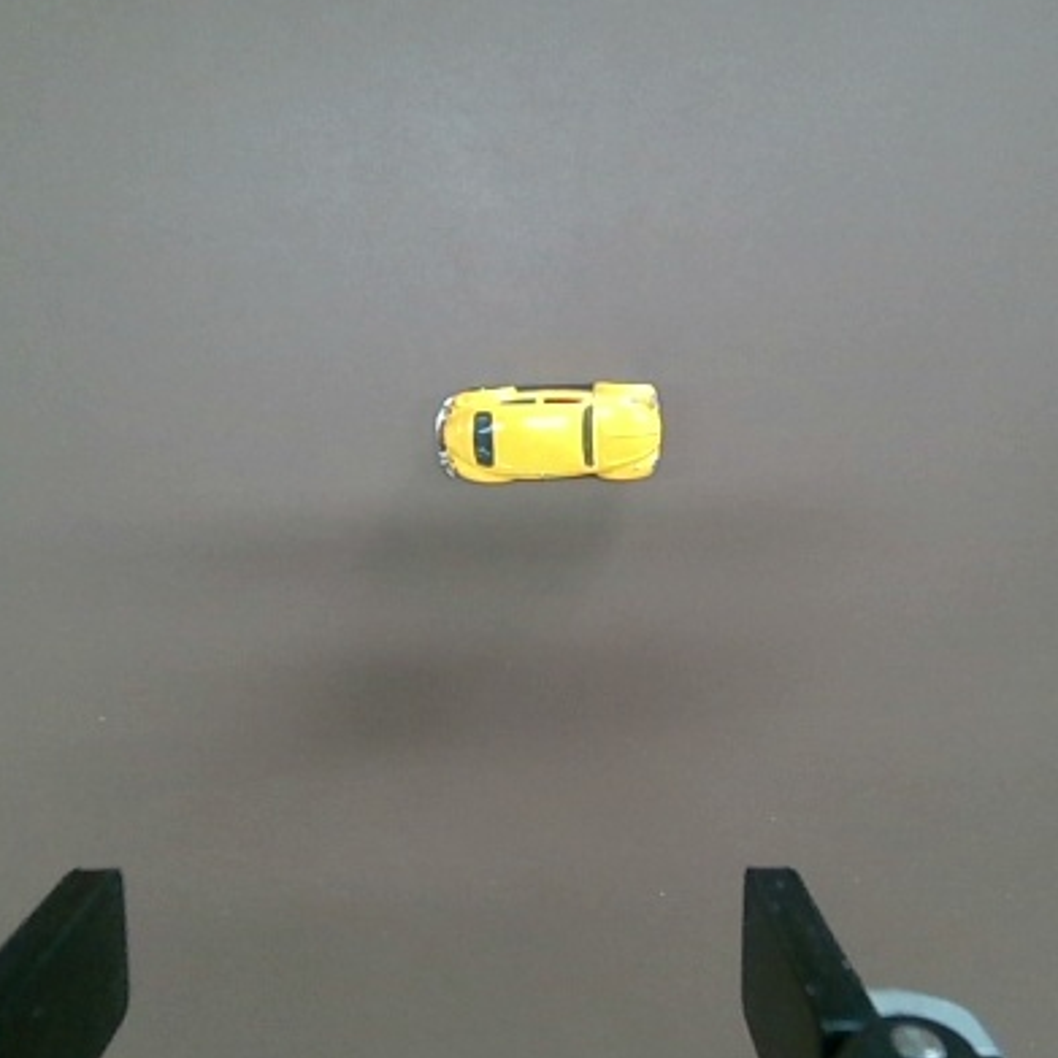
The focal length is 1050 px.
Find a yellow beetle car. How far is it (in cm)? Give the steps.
Location: (499, 434)
Edge pixels: (436, 435), (661, 430)
Size in pixels = √((661 - 436)² + (435 - 430)²) = 225 px
True size ≈ 10.8 cm
Distance from the camera = focal length · true size / size in pixels = 1050 · 10.8 / 225 = 50.4 cm
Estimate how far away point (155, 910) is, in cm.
56.3
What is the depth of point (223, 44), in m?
0.493
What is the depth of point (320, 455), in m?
0.526
